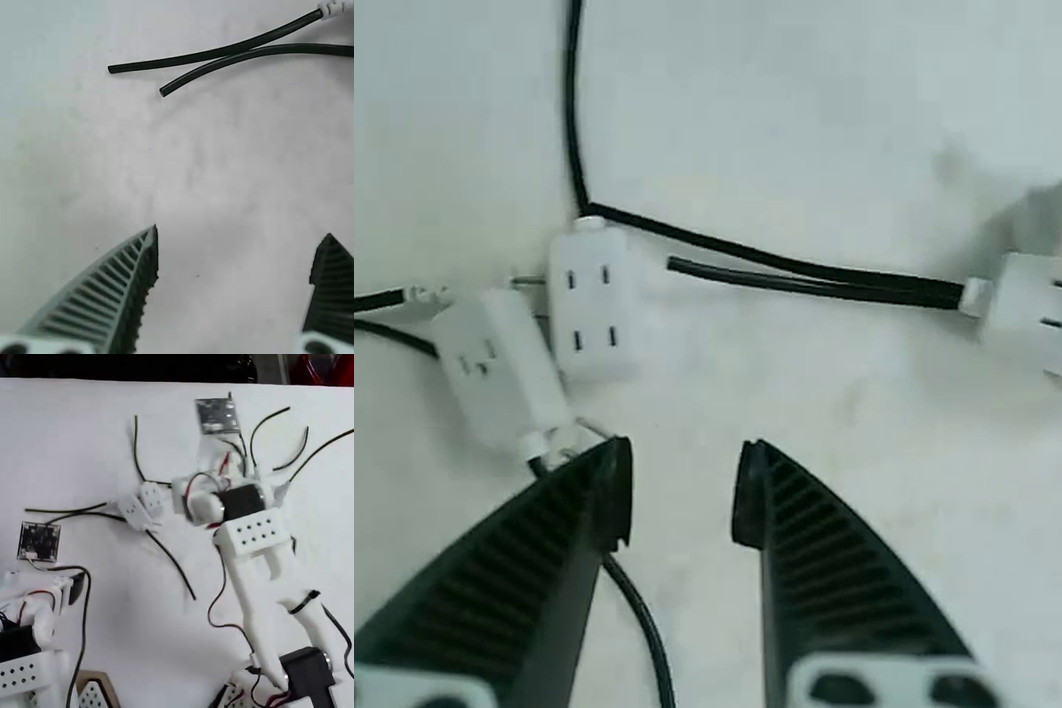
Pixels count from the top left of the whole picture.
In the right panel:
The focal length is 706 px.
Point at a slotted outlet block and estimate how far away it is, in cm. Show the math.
Pixel: (596, 300)
Edges: (551, 302), (639, 295)
Span in pixels = √((639 − 551)² + (302 − 295)²) = 88 px
Real span ≈ 2.9 cm
Distance from the camera = focal length × real span / span in pixels = 706 × 2.9 / 88 = 23.3 cm
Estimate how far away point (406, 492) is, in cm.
24.8
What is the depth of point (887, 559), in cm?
9.9
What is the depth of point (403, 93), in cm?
27.3
